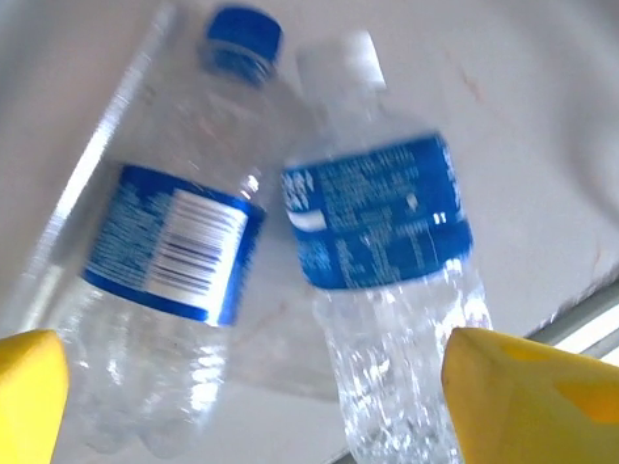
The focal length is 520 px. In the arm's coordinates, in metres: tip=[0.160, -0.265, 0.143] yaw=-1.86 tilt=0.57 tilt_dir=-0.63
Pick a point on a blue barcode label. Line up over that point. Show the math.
Blue barcode label: pixel (176, 240)
Spot straight below the gripper: (207, 294)
Offset right in the picture ≈ -0.009 m
Offset up in the picture ≈ 0.017 m
Picture right, in the arm's axes = (cos(yaw), sin(yaw)) = (cos(-1.86), sin(-1.86)) = (-0.285, -0.958)
Picture up, in the arm's axes = (-sin(yaw), cos(yaw)) = (0.958, -0.285)
Move = offset right × picture right + offset up × picture up = -0.009 × (-0.285, -0.958) + 0.017 × (0.958, -0.285) = (0.019, 0.004) m
Goal = tip + move = (0.160, -0.265) + (0.019, 0.004) = (0.179, -0.261) m
Length of the move = √(0.019² + 0.004²) = 0.019 m
Already lined up (within 0.02 m)? 0.019 < 0.02, so yes
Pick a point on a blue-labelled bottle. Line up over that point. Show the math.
Blue-labelled bottle: pixel (371, 197)
Spot straight below the gripper: (207, 294)
Offset right in the picture ≈ 0.054 m
Offset up in the picture ≈ 0.030 m
Picture right, in the arm's axes = (cos(yaw), sin(yaw)) = (cos(-1.86), sin(-1.86)) = (-0.285, -0.958)
Picture up, in the arm's axes = (-sin(yaw), cos(yaw)) = (0.958, -0.285)
Move = offset right × picture right + offset up × picture up = 0.054 × (-0.285, -0.958) + 0.030 × (0.958, -0.285) = (0.013, -0.060) m
Goal = tip + move = (0.160, -0.265) + (0.013, -0.060) = (0.173, -0.325) m
Length of the move = √(0.013² + (-0.060)²) = 0.061 m
Already lined up (within 0.02 m)? 0.061 ≥ 0.02, so no
